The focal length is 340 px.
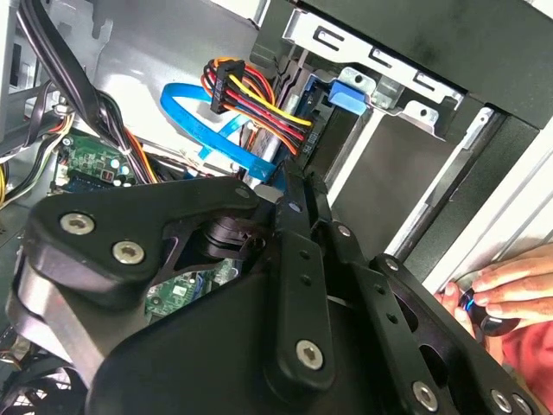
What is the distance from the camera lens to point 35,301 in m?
0.072

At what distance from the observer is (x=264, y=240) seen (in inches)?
4.70

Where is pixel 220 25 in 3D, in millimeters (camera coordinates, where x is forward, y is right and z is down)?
(280, -45, -148)

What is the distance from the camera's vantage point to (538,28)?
13.3 centimetres

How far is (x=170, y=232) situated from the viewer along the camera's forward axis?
0.089 m

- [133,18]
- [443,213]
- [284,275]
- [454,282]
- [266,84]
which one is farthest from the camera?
[454,282]

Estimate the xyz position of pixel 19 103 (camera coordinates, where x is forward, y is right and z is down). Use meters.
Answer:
(0.214, -0.162, -0.064)

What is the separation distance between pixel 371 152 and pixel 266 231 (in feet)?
0.660

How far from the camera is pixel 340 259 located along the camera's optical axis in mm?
111

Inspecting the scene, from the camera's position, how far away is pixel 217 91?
16.2 cm

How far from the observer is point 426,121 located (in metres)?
0.163

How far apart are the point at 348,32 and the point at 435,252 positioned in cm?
11.6

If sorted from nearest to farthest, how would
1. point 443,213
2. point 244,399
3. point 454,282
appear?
point 244,399 < point 443,213 < point 454,282

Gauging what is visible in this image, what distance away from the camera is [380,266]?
0.122 metres

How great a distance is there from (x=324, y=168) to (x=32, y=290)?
5.31 inches

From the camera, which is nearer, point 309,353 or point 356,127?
point 309,353

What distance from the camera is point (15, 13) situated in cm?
13.2

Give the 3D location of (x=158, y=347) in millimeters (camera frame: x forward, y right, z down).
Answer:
(62, -21, 26)

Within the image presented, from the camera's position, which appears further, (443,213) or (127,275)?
(443,213)

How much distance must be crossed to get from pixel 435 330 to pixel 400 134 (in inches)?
6.99

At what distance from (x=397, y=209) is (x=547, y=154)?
250 millimetres

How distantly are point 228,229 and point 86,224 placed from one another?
4.7 centimetres

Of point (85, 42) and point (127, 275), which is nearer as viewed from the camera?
point (127, 275)
